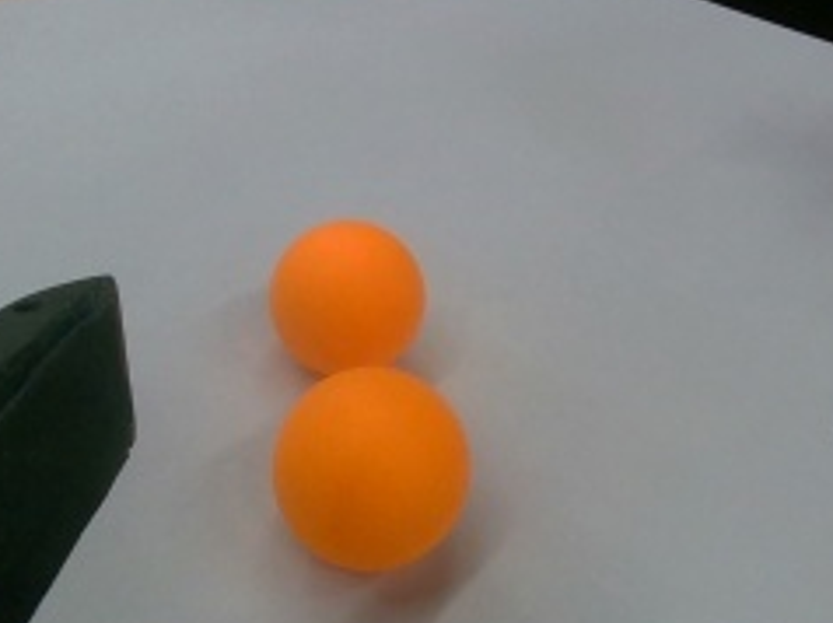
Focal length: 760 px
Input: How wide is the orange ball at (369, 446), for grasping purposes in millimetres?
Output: Something like 37 millimeters.
